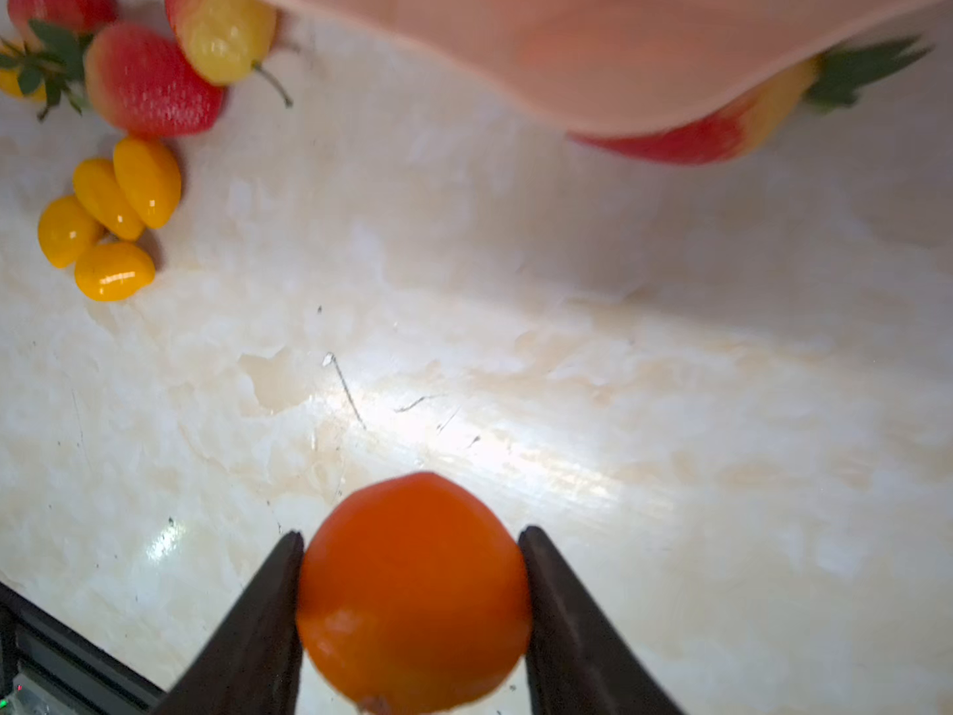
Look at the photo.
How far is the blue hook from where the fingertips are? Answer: no blue hook in this image
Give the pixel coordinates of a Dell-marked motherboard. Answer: Dell-marked motherboard not visible
At which pixel can you see a tangerine, and how far away, in inches? Answer: column 414, row 595, 2.9 inches
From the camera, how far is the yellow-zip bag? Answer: not in this picture
